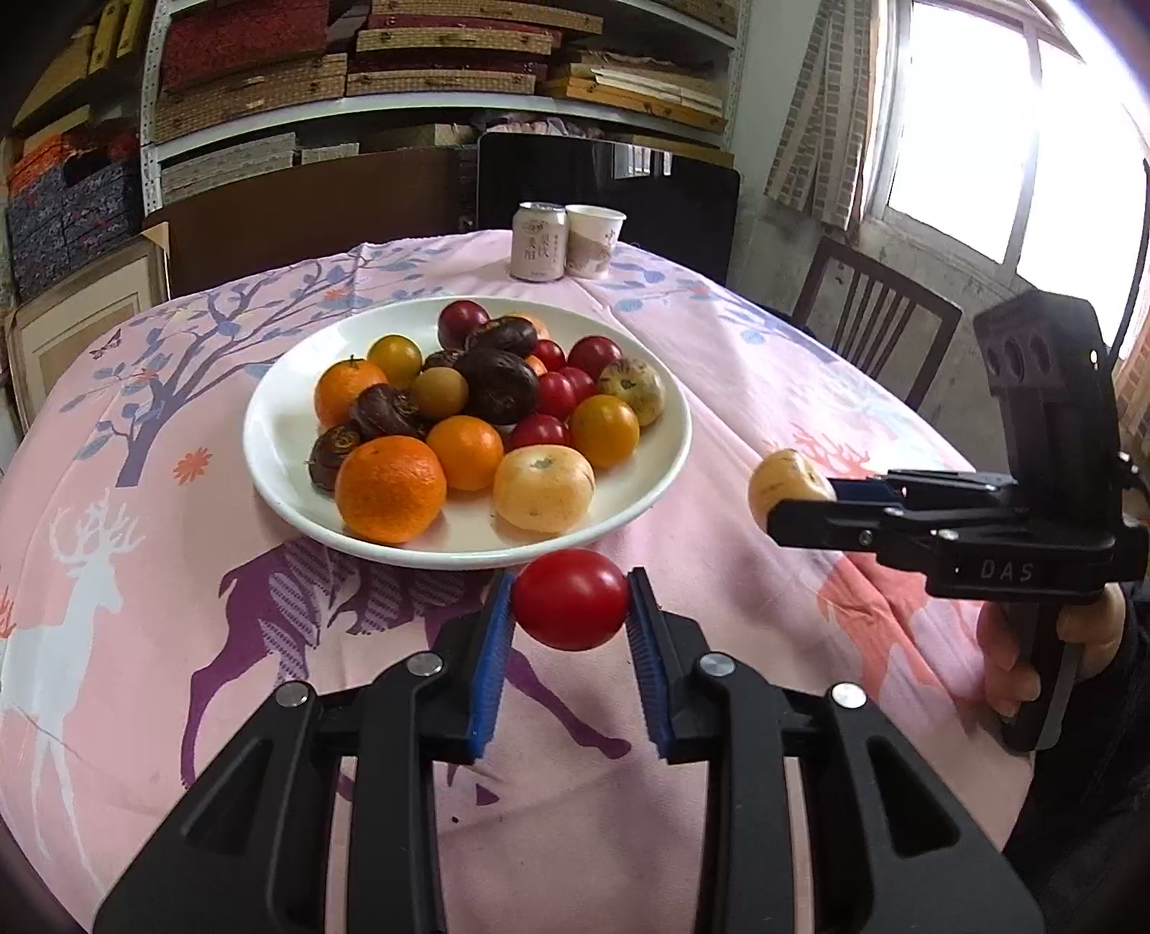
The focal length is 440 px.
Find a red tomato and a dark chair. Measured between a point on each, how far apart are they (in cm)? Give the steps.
Red tomato: pixel (570, 598), depth ≈ 10.6 cm
Dark chair: pixel (874, 335), depth ≈ 75.2 cm
Difference across the image ≈ 73.5 cm
Depth difference = 75.2 − 10.6 = 64.6 cm
Total distance = √(difference across the image² + depth difference²) = √(73.5² + 64.6²) = 97.9 cm
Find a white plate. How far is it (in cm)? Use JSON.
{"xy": [288, 403], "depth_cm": 22.6}
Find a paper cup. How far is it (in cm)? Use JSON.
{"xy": [594, 241], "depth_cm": 47.1}
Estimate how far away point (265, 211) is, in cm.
77.9
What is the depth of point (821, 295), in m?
1.282
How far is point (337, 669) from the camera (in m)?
0.144
